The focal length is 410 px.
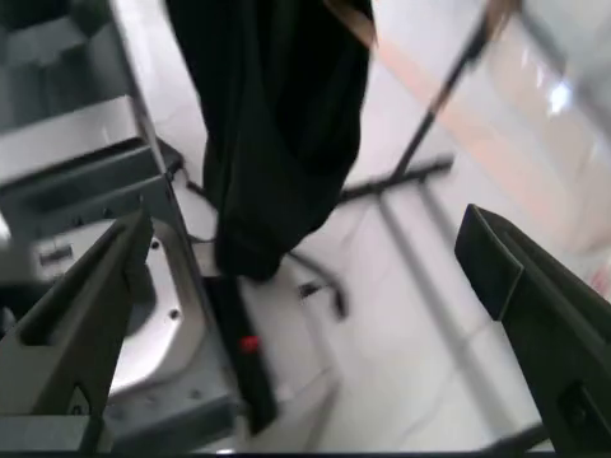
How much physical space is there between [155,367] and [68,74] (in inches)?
11.34

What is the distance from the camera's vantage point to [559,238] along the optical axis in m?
1.183

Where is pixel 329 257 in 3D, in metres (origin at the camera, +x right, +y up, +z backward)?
(0.058, -0.074, -1.085)

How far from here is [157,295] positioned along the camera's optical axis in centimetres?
32.8

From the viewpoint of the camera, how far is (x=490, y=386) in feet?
3.270

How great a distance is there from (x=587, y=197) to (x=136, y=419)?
4.450 ft

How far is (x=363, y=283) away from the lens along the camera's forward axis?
106.7cm

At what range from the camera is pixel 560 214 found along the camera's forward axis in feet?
3.987

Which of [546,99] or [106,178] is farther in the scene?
[546,99]

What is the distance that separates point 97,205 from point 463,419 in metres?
0.931

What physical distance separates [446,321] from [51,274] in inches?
36.75

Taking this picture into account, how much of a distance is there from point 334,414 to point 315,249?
0.397 meters

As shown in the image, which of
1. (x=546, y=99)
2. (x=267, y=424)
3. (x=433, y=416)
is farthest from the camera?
(x=546, y=99)

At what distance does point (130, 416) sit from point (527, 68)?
159.4 cm

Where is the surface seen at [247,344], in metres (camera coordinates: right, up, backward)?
(-0.108, -0.211, -0.750)

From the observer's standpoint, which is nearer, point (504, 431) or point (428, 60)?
point (504, 431)

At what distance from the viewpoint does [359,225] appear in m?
1.130

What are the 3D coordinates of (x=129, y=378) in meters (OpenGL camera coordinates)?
(-0.136, -0.115, -0.307)

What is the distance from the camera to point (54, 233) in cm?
34.6

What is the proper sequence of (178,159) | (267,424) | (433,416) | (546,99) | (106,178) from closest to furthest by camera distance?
1. (106,178)
2. (267,424)
3. (433,416)
4. (178,159)
5. (546,99)

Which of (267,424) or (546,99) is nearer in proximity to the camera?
(267,424)

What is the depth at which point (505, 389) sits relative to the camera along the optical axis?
996mm

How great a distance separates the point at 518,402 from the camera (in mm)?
987
